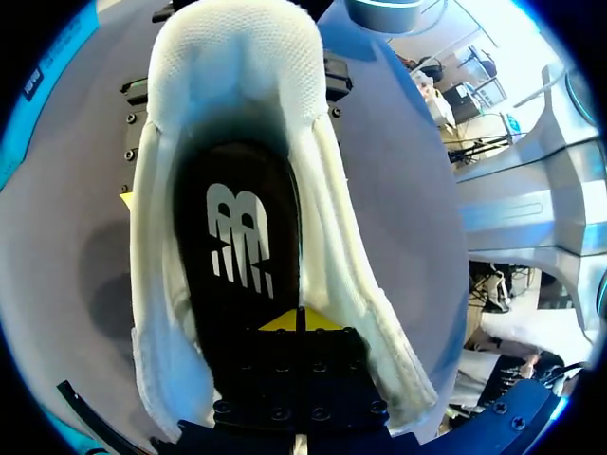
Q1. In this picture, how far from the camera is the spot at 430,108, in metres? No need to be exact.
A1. ~1.42 metres

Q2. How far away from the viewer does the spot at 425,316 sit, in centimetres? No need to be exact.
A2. ~20 centimetres

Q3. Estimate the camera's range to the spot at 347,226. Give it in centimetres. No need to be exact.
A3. ~7 centimetres

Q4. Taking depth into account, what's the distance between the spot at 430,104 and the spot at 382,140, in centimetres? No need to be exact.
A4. ~205 centimetres

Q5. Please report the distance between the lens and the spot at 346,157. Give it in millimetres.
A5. ~171 millimetres

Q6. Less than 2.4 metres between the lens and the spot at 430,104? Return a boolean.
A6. True

